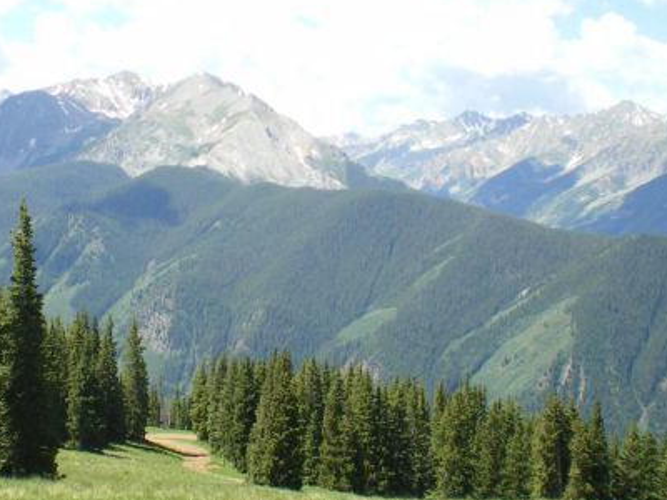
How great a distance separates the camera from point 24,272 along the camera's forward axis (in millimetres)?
45834

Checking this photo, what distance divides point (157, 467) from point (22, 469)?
31.0m

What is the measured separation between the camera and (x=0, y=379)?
4270cm

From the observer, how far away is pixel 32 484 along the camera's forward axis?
1235 inches

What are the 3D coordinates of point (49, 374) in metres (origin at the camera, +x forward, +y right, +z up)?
(47.48, -17.40, -7.66)

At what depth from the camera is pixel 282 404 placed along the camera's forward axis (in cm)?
6972

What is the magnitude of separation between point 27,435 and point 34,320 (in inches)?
258

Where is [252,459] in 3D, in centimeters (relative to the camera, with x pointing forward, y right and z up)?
(7286, -748, -1914)

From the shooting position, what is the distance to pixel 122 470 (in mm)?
58204

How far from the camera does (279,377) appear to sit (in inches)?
2789

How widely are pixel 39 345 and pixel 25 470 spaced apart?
716cm

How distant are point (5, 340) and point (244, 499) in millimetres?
21042

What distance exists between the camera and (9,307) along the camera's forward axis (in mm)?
44450

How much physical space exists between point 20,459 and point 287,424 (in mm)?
30402

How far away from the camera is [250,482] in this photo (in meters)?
69.9

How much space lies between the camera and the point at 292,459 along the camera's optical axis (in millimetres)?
69438

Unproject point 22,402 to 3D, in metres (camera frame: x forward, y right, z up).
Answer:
(43.64, -17.58, -8.69)
